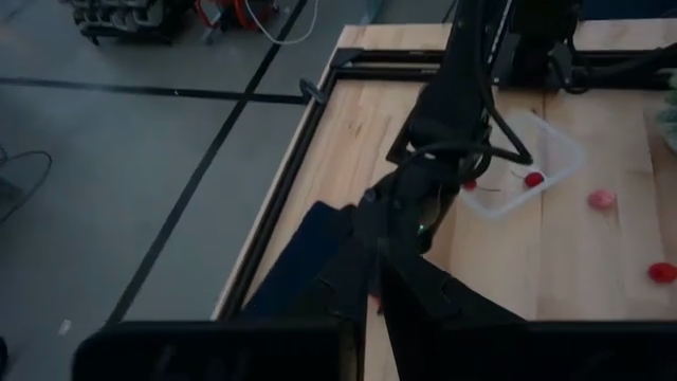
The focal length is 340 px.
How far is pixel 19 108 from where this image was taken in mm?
2671

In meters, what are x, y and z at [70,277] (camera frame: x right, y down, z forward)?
(-1.341, 0.416, 1.679)

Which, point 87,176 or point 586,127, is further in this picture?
point 87,176

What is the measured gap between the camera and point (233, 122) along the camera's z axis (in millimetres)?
2073

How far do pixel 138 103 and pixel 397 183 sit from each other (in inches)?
104.10

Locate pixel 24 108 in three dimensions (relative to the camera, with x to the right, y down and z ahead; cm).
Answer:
(-247.5, -66.9, 265.6)

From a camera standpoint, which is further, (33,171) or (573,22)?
(33,171)

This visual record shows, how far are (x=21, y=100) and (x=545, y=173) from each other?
3716 millimetres

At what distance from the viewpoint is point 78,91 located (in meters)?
2.64

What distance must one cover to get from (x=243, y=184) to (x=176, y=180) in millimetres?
436

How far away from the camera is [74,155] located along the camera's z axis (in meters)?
2.21

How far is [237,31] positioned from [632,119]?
272.9 cm

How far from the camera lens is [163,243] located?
66.24 inches

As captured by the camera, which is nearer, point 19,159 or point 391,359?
point 391,359

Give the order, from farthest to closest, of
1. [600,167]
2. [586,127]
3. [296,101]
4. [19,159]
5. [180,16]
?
[180,16] → [19,159] → [296,101] → [586,127] → [600,167]

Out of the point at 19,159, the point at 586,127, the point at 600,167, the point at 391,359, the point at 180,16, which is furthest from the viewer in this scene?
the point at 180,16

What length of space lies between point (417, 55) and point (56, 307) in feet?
6.31

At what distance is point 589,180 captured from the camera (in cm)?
49.9

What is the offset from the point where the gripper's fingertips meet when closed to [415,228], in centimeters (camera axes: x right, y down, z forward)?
(5.4, 1.0, 18.6)

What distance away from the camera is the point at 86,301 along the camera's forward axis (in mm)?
1582

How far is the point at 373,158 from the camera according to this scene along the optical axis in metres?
0.60

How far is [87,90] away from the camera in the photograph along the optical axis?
2627mm

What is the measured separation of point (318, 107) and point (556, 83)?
0.43m

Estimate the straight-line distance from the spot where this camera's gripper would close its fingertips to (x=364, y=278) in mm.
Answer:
33

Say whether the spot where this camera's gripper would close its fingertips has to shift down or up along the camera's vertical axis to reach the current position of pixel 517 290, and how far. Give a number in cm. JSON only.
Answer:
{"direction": "down", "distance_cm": 10.6}

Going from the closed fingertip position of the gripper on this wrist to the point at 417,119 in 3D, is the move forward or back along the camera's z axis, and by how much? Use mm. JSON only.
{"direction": "forward", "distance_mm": 228}

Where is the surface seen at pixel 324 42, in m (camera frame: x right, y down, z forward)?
(-0.114, -1.033, 2.337)
